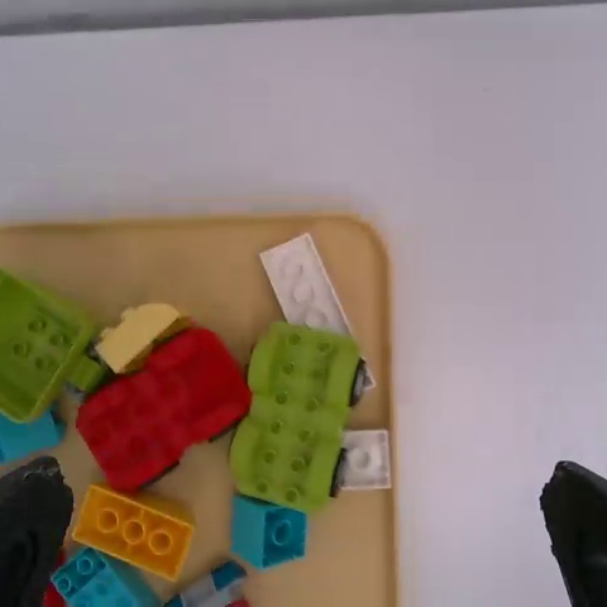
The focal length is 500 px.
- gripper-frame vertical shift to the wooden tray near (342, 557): 18 centimeters down
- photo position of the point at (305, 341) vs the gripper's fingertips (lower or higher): higher
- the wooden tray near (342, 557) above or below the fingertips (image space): below
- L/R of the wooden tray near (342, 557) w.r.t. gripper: right
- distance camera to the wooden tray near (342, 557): 28 centimeters
